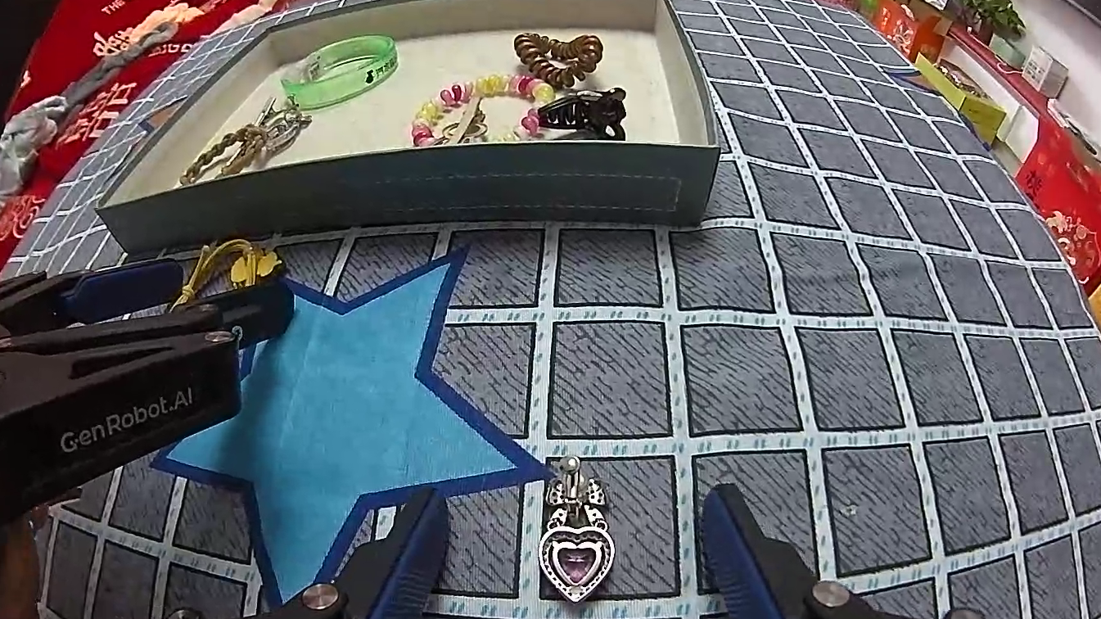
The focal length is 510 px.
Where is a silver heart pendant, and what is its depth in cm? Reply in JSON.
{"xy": [576, 548], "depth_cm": 11.5}
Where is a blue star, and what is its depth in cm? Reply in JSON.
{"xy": [358, 401], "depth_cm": 14.0}
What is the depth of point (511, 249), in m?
0.170
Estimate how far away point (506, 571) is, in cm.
11.6
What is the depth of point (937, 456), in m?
0.127
